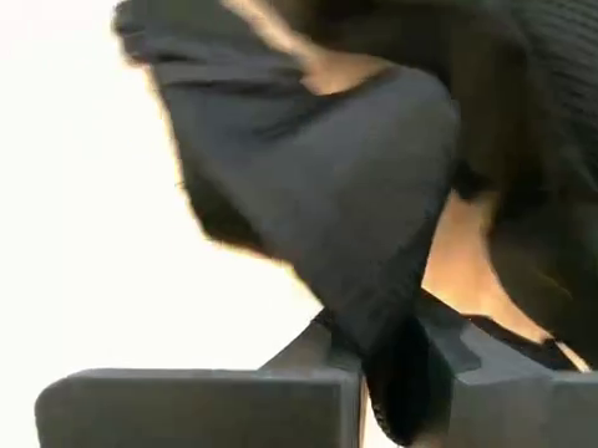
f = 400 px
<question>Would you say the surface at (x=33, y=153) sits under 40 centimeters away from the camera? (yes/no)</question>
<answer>yes</answer>
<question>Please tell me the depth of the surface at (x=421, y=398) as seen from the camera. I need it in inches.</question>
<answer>In camera coordinates, the surface at (x=421, y=398) has a depth of 2.5 inches.</answer>
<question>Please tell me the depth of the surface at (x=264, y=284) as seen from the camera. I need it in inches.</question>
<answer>The distance between the lens and the surface at (x=264, y=284) is 7.9 inches.</answer>
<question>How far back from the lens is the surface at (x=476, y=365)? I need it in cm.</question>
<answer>The surface at (x=476, y=365) sits 5.8 centimeters from the camera.</answer>
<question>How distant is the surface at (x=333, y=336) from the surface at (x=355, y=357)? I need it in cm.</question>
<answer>The distance from the surface at (x=355, y=357) to the surface at (x=333, y=336) is 0.8 centimeters.</answer>
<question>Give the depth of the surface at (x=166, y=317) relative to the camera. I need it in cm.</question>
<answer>The surface at (x=166, y=317) appears at a camera distance of 19.5 centimeters.</answer>
